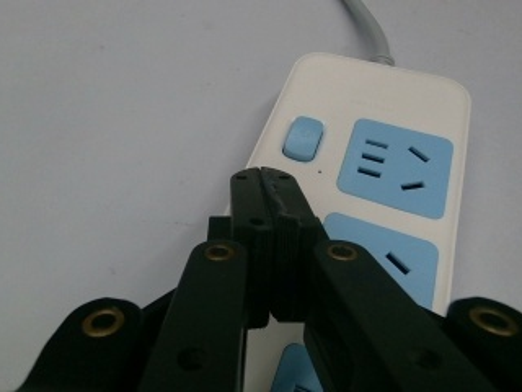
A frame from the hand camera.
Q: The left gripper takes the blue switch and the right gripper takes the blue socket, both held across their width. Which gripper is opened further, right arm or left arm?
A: right arm
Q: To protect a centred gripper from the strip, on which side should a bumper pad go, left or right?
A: right
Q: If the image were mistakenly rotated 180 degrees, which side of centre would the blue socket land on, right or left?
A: left
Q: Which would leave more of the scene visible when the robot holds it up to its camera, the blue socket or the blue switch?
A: the blue switch
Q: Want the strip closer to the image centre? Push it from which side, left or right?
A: right
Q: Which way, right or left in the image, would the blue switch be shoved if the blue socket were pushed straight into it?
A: left
